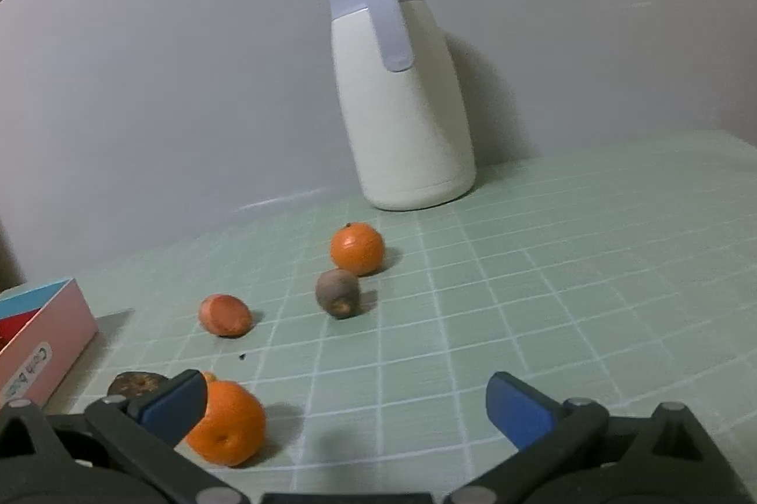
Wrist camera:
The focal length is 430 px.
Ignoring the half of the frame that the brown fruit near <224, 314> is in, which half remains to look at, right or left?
Right
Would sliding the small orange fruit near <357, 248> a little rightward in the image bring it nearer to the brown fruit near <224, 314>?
No
